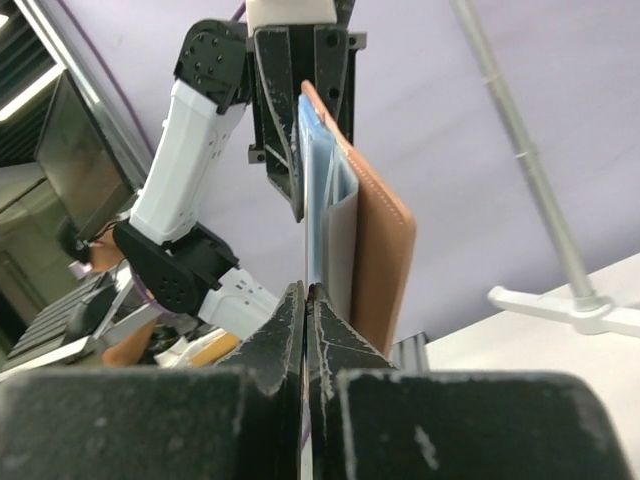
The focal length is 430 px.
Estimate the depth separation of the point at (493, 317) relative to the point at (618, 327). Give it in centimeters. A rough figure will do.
19cm
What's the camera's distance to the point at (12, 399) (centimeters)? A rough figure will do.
3cm
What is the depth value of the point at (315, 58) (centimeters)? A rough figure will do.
27cm
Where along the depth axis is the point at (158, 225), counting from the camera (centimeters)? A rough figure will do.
47cm
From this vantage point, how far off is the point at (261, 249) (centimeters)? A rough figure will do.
81cm
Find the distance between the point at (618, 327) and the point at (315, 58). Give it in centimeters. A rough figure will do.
52cm
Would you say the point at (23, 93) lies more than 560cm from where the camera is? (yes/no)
no
